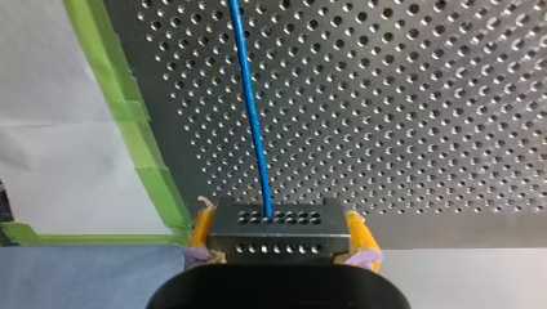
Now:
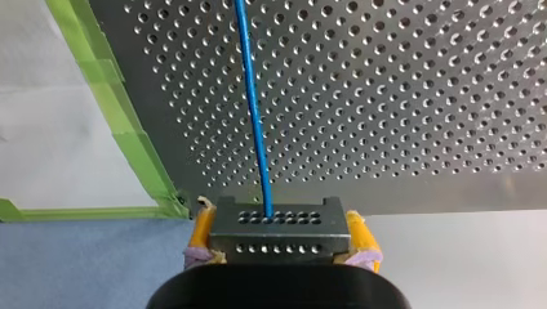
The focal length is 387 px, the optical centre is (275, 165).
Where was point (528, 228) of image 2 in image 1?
[529, 265]
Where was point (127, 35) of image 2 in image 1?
[155, 80]
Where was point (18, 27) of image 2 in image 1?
[54, 70]
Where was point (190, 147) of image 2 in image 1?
[207, 181]
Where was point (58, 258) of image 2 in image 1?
[71, 281]
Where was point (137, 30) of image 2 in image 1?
[165, 76]
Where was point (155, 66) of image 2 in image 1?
[179, 108]
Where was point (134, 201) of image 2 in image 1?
[150, 229]
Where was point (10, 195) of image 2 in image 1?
[30, 220]
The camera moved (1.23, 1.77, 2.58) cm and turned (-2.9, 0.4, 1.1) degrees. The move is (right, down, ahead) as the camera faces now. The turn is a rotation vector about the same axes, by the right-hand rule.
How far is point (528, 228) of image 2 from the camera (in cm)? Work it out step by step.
In image 1: (529, 265)
Lens distortion: small
Corrected for the turn = (529, 265) rotated by (2.9, -0.4, -1.1) degrees = (524, 239)
Shift in y = 239 - 228 = 11 px
Pixels from centre = 239 - 165 = 74 px
Depth = (focal length × move down - pixels from centre × move ahead) / shift = (387 × 1.77 - 74 × 2.58) / 11 = (684.99 - 190.92) / 11 = 494.07 / 11 = 44.9 cm
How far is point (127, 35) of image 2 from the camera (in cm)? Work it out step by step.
In image 1: (155, 80)
Lens distortion: small
Corrected for the turn = (155, 80) rotated by (2.9, -0.4, -1.1) degrees = (149, 61)
Shift in y = 61 - 35 = 26 px
Pixels from centre = 61 - 165 = -104 px
Depth = (focal length × move down - pixels from centre × move ahead) / shift = (387 × 1.77 - (-104) × 2.58) / 26 = (684.99 - (-268.32)) / 26 = 953.31 / 26 = 36.7 cm
